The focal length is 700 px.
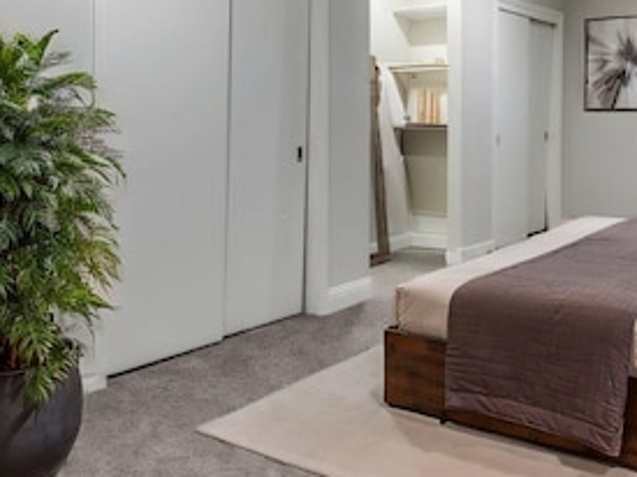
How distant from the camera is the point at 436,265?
5.51m

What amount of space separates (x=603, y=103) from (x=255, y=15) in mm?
3950

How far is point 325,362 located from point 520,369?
1262mm

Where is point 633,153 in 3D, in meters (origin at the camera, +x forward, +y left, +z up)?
(6.10, -2.94, 0.78)

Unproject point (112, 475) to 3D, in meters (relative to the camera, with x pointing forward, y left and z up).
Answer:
(2.50, 0.63, -0.74)

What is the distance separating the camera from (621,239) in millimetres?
3298

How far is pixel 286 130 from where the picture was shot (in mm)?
3973

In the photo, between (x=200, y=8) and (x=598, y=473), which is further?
(x=200, y=8)

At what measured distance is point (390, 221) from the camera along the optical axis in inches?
236

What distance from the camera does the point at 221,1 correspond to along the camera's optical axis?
3.51 m

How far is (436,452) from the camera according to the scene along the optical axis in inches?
98.3

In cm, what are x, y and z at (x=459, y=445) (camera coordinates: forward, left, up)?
(253, -51, -72)

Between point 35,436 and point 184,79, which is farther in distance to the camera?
point 184,79

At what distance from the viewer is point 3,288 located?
88.5 inches

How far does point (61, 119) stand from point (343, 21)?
85.9 inches

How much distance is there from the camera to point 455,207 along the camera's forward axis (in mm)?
5375

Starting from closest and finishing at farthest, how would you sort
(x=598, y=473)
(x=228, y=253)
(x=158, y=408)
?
(x=598, y=473) → (x=158, y=408) → (x=228, y=253)

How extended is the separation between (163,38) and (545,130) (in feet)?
13.9

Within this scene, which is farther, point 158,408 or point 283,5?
point 283,5

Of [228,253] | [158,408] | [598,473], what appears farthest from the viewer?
[228,253]

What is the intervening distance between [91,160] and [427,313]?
4.31 ft

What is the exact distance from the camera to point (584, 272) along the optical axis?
2659mm

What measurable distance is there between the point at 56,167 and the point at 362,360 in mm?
1684
